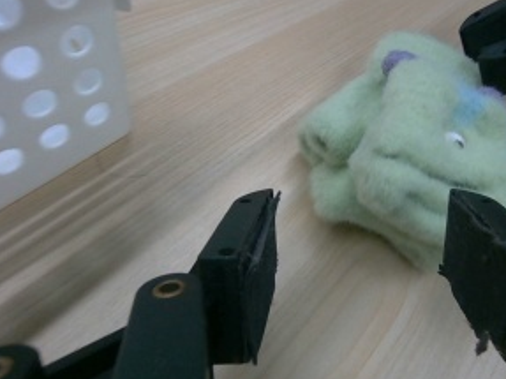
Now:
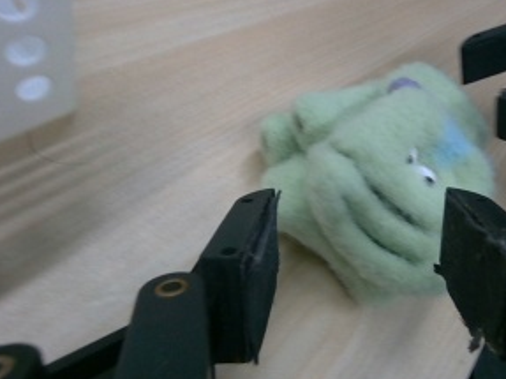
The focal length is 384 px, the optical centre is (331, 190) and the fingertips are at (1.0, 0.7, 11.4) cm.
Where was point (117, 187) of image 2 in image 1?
[173, 192]
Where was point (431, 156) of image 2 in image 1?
[453, 120]
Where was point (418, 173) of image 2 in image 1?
[448, 140]
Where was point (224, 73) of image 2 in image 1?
[253, 81]
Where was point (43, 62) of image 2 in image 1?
[101, 91]
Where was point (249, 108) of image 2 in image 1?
[280, 109]
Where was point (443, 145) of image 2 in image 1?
[461, 106]
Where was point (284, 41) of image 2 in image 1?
[304, 45]
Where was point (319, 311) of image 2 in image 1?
[370, 284]
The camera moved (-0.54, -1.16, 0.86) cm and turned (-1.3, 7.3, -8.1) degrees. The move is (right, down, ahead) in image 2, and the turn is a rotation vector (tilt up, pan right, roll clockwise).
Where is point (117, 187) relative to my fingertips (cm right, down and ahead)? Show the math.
Same point in image 1: (173, 192)
Lens distortion: small
Corrected for the turn = (173, 192) rotated by (1.3, -7.3, 8.1) degrees = (114, 156)
Disparity in y = 156 − 187 = -31 px
Pixels from centre = 156 − 190 = -34 px
Depth = (focal length × move down − pixels from centre × move ahead) / disparity = (384 × (-1.16) − (-34) × 0.86) / (-31) = (-445.44 − (-29.24)) / (-31) = -416.2 / (-31) = 13.4 cm
Right of the camera = (x − centre x) × depth / focal length = (117 − 331) × 13.4 / 384 = -7.5 cm
Down from the camera = (y − centre y) × depth / focal length = (187 − 190) × 13.4 / 384 = -0.1 cm
From the fingertips = (right, down, depth) − fingertips = (-7.5, -0.1, 13.4) − (1.0, 0.7, 11.4) = (-8.5, -0.8, 2.0) cm
If I closed now, would that point be between the fingertips? no
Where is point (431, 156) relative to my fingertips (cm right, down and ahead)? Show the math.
Same point in image 1: (453, 120)
Lens distortion: small
Corrected for the turn = (453, 120) rotated by (1.3, -7.3, 8.1) degrees = (410, 127)
Disparity in y = 127 − 156 = -29 px
Pixels from centre = 127 − 190 = -63 px
Depth = (focal length × move down − pixels from centre × move ahead) / disparity = (384 × (-1.16) − (-63) × 0.86) / (-29) = (-445.44 − (-54.18)) / (-29) = -391.26 / (-29) = 13.5 cm
Right of the camera = (x − centre x) × depth / focal length = (431 − 331) × 13.5 / 384 = 3.5 cm
Down from the camera = (y − centre y) × depth / focal length = (156 − 190) × 13.5 / 384 = -1.2 cm
From the fingertips = (right, down, depth) − fingertips = (3.5, -1.2, 13.5) − (1.0, 0.7, 11.4) = (2.5, -1.9, 2.1) cm
If I closed now, would that point be between the fingertips? no
